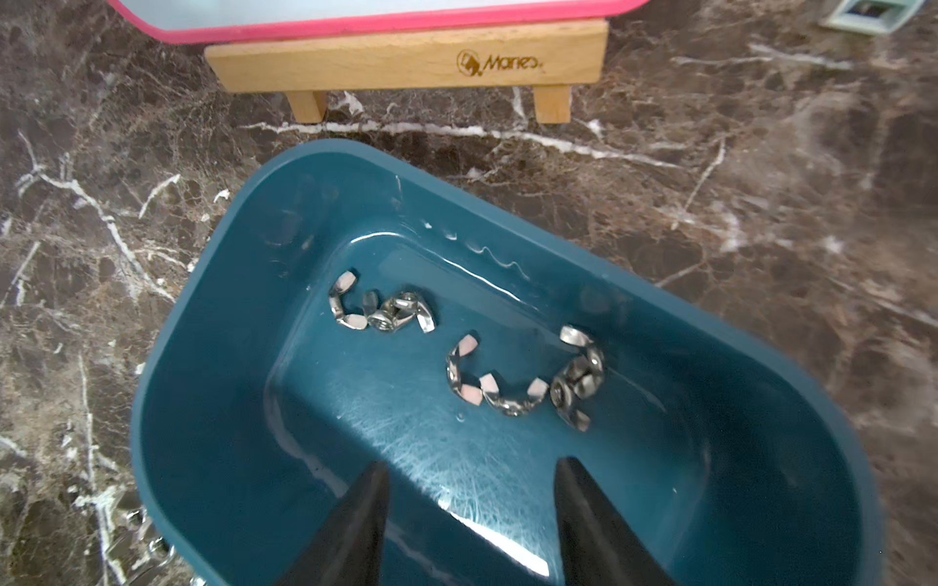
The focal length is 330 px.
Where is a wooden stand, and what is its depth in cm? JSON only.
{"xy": [548, 55], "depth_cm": 13.5}
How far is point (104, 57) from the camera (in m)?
0.265
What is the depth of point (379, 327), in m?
0.184
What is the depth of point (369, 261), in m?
0.195
